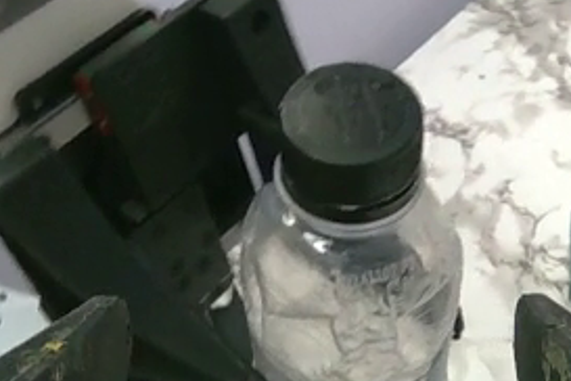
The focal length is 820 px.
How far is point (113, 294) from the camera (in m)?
0.21
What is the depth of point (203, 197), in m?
0.27
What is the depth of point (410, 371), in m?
0.20
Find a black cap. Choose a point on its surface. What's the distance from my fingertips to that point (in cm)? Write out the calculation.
Where the fingertips would meet: at (319, 316), depth ≈ 14.9 cm
Black cap: at (352, 141), depth ≈ 16.2 cm
Forward = object depth - fingertip depth = 16.2 - 14.9 = 1.3 cm
Right of the fingertips ≈ 0.6 cm
Down from the fingertips ≈ -3.3 cm
Total distance = √(forward² + right² + down²) = √(1.3² + 0.6² + (-3.3)²) = 3.6 cm
